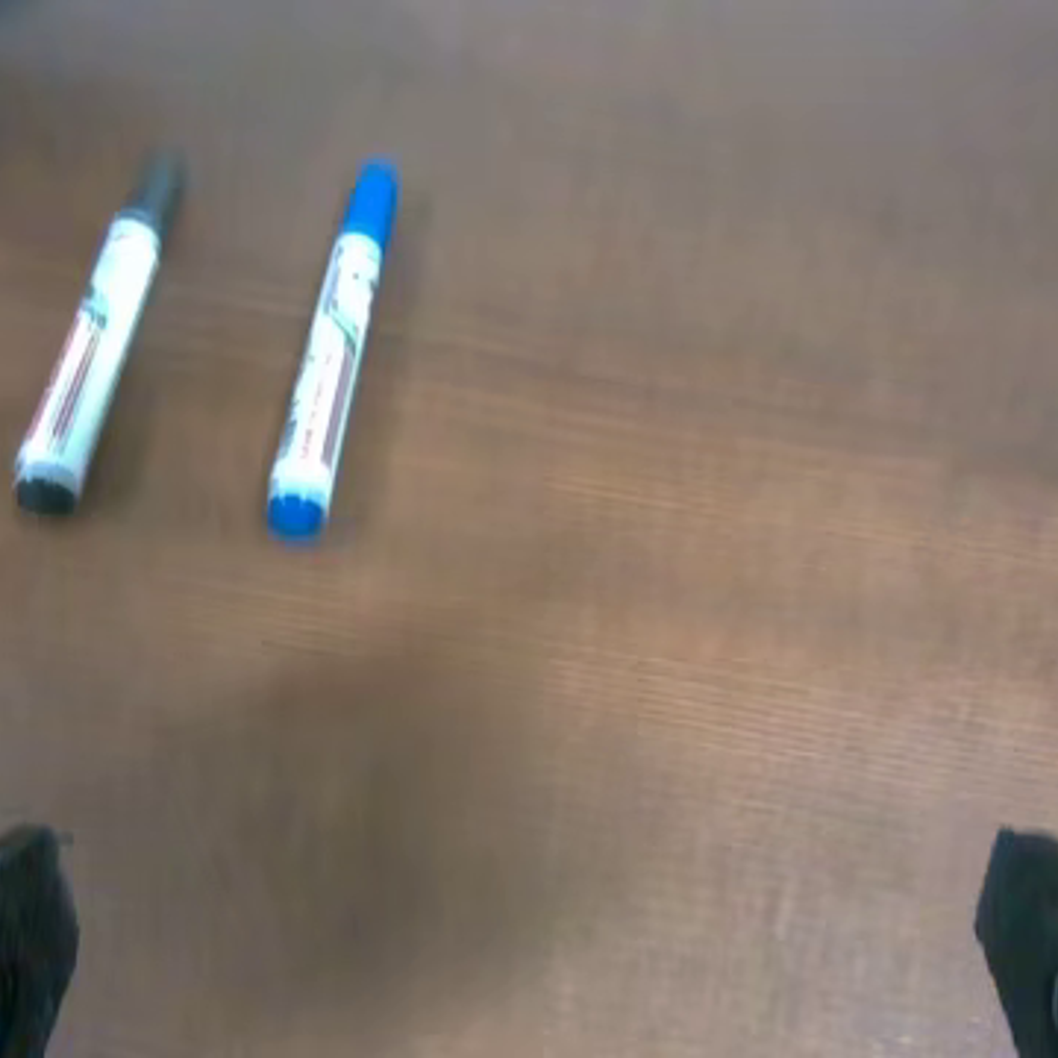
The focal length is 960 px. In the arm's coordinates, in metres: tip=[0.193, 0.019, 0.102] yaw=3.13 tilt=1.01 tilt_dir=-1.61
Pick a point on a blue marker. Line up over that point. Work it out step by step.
Blue marker: at (345, 307)
Where the gripper would land: (510, 1012)
Offset right in the picture ≈ -0.052 m
Offset up in the picture ≈ 0.180 m
Picture right, in the arm's axes = (cos(yaw), sin(yaw)) = (cos(3.13), sin(3.13)) = (-1.000, 0.012)
Picture up, in the arm's axes = (-sin(yaw), cos(yaw)) = (-0.012, -1.000)
Move = offset right * picture right + offset up * picture up = -0.052 * (-1.000, 0.012) + 0.180 * (-0.012, -1.000) = (0.050, -0.181) m
New position = tip + move = (0.193, 0.019) + (0.050, -0.181) = (0.243, -0.162) m
Distance to move = sqrt(0.050^2 + (-0.181)^2) = 0.188 m
Lined up before moving (within 0.02 m)? 0.188 >= 0.02, so no
